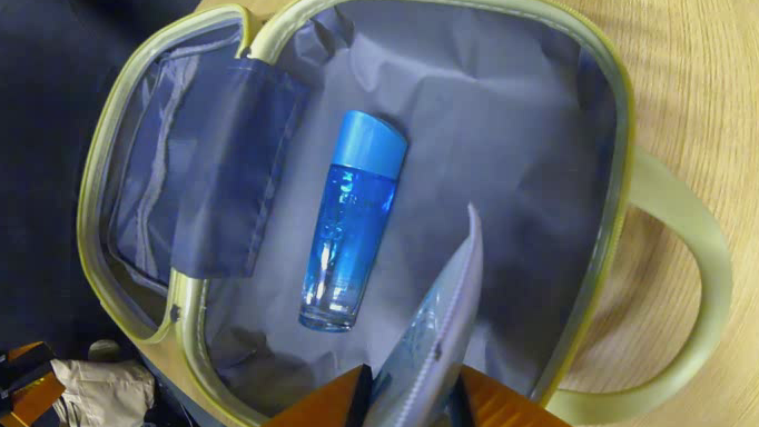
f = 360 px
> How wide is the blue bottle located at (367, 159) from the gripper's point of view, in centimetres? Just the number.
4
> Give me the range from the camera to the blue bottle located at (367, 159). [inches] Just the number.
8
